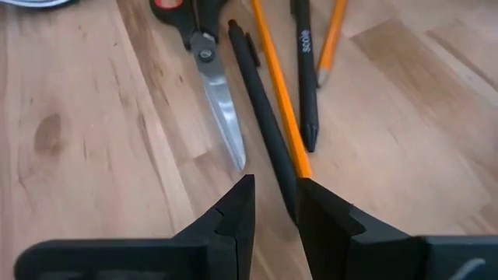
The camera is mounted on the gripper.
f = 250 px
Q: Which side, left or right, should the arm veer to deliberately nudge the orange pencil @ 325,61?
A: Right.
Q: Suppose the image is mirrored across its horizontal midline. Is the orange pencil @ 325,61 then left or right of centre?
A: Right.
